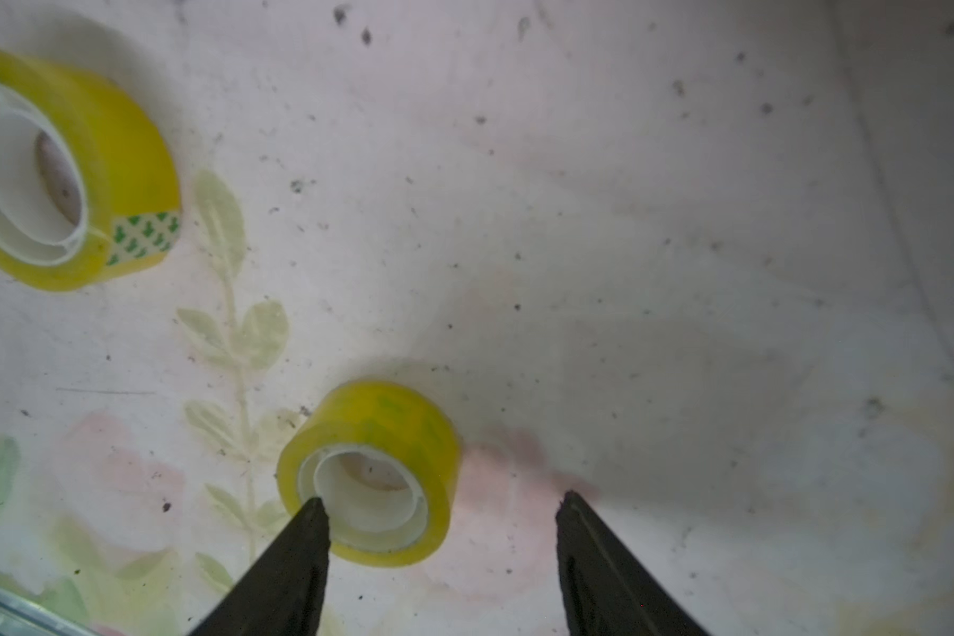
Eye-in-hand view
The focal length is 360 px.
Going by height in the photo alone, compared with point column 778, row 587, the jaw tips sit higher.
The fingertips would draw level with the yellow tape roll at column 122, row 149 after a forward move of 0.9 in.
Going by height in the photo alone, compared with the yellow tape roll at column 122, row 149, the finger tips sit lower.
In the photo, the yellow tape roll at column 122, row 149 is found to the left of the gripper.
